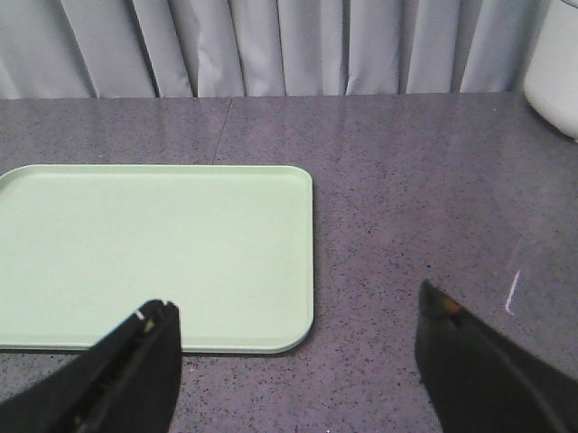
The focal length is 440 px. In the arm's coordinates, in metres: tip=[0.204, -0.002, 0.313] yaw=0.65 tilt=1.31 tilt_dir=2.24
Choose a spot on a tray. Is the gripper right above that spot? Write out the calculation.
Tray: at (213, 239)
Where the gripper would land: below the picture
Gap right in the picture ≈ -0.092 m
Gap up in the picture ≈ 0.276 m
Picture right, in the arm's axes = (cos(yaw), sin(yaw)) = (cos(0.65), sin(0.65)) = (0.796, 0.605)
Picture up, in the arm's axes = (-sin(yaw), cos(yaw)) = (-0.605, 0.796)
Move = gap right * picture right + gap up * picture up = -0.092 * (0.796, 0.605) + 0.276 * (-0.605, 0.796) = (-0.240, 0.164) m
Target = tip + move = (0.204, -0.002) + (-0.240, 0.164) = (-0.036, 0.162) m
Length of the move = sqrt((-0.240)^2 + 0.164^2) = 0.291 m
Lined up (within 0.02 m)? 0.291 >= 0.02, so no
